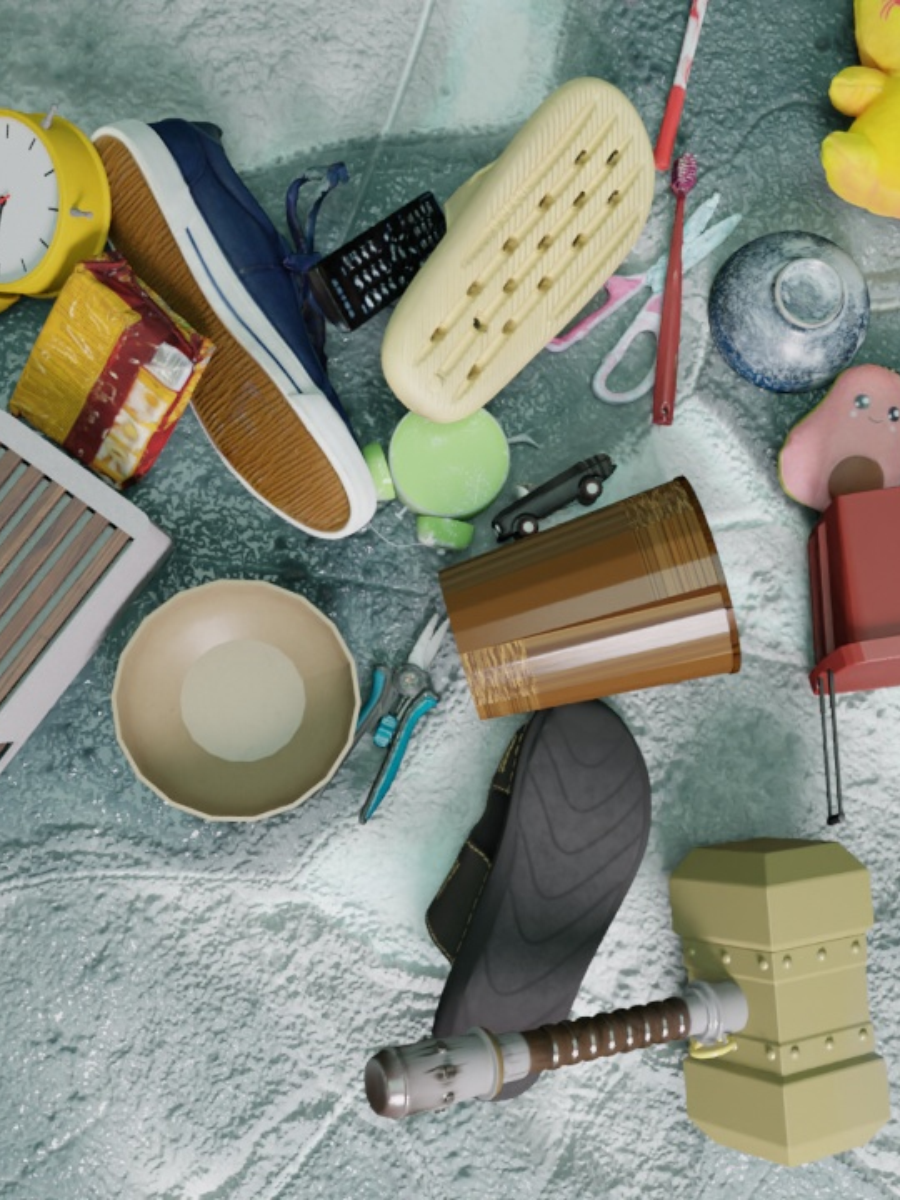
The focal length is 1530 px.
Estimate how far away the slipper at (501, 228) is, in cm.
100.7
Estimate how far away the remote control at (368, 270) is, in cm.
97.9
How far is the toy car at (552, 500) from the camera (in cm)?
101.9
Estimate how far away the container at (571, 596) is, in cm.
98.0
